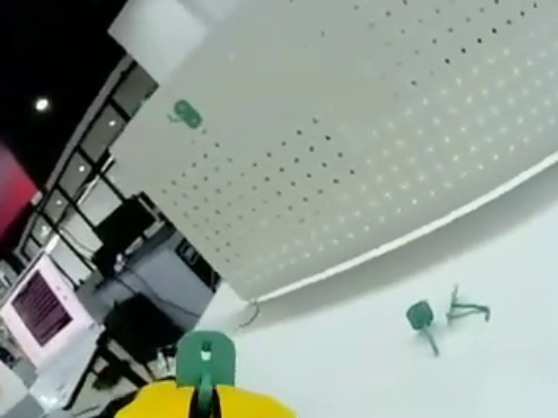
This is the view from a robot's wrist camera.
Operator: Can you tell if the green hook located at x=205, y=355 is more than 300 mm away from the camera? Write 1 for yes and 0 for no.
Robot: 0
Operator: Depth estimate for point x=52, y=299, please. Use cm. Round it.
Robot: approximately 65 cm
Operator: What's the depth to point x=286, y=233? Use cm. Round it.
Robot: approximately 49 cm
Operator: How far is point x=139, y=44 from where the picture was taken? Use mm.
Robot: approximately 2530 mm
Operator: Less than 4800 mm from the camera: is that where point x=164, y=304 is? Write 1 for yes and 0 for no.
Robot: 1
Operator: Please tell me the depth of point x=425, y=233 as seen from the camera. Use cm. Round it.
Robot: approximately 43 cm
